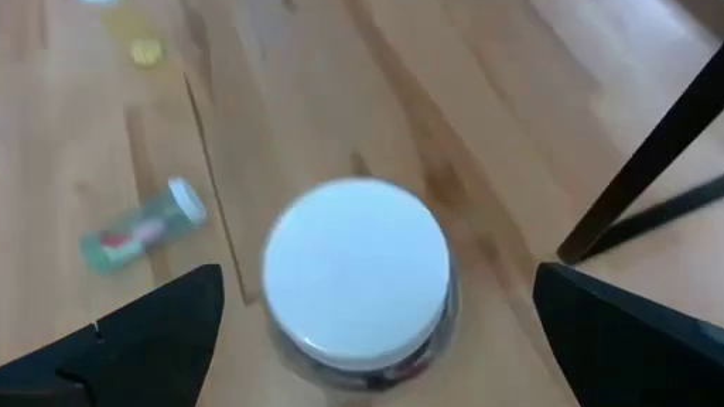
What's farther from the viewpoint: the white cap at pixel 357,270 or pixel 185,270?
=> pixel 185,270
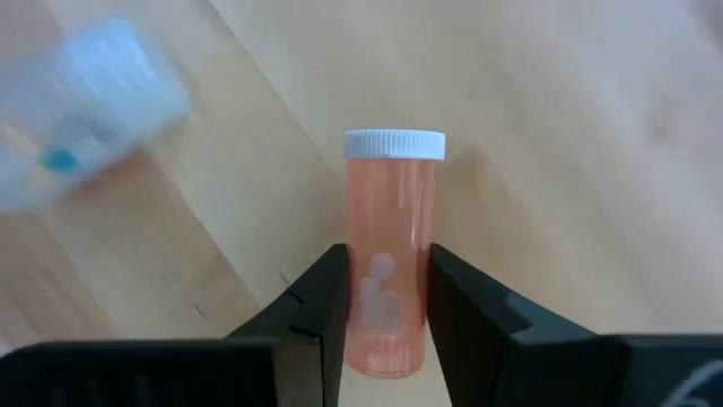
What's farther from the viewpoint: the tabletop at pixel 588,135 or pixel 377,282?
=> tabletop at pixel 588,135
